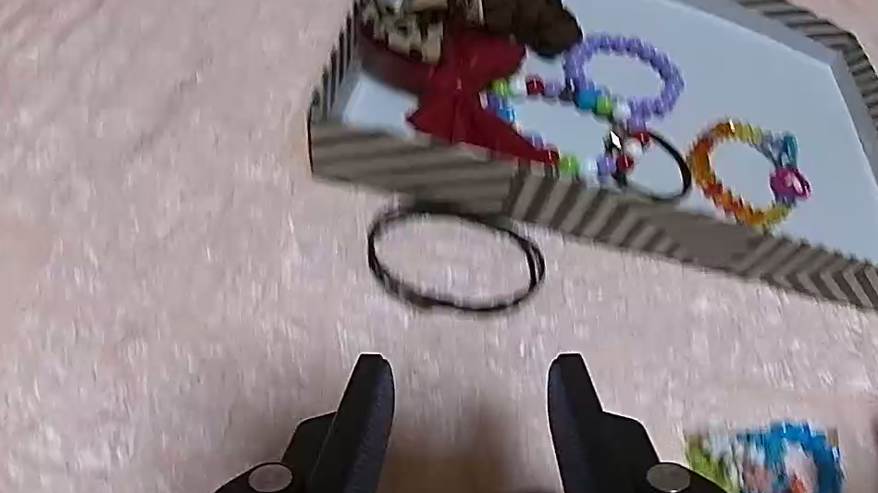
Q: Longest side of the black scrunchie at pixel [392, 215] — how long? No need to be exact.
A: 3 in.
Q: Work out how far the black scrunchie at pixel [392, 215] is from the camera's viewpoint. No need to be exact.
A: 9 in.
Q: Let me know the depth of the bedspread at pixel [94, 98]. No need to be exact.
A: 9 in.
